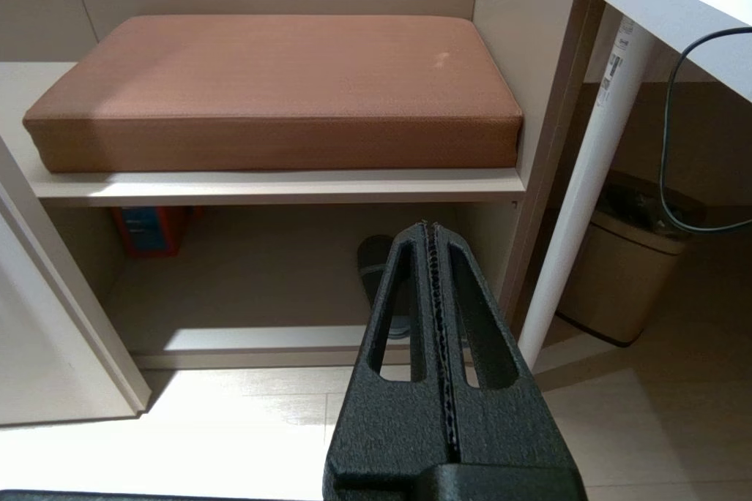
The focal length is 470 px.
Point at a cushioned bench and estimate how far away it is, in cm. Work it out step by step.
Position in the image: (277, 88)
Edge pixels: (42, 95), (509, 90)
Size in pixels = sqrt((509 - 42)^2 + (95 - 90)^2) = 467 px
Physical size: about 66.8 cm
Depth = focal length * physical size / size in pixels = 470 * 66.8 / 467 = 67.2 cm
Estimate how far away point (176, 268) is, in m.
1.05
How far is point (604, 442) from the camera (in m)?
0.84
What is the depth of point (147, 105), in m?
0.65
